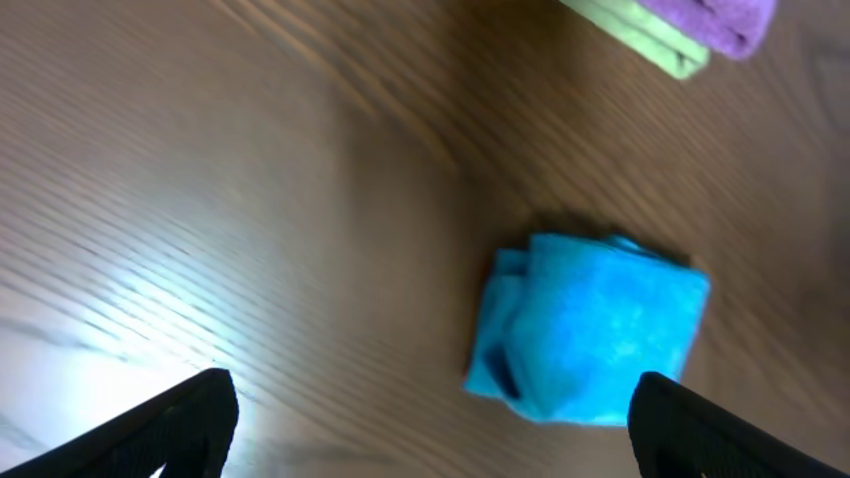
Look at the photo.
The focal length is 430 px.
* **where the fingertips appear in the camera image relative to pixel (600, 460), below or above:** Above.
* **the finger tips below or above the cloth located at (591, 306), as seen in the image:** Below.
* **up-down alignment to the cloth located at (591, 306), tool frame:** Down by 8.3 centimetres.
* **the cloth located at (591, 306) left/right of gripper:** Right.
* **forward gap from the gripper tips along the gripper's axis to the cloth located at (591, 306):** 15.2 centimetres.
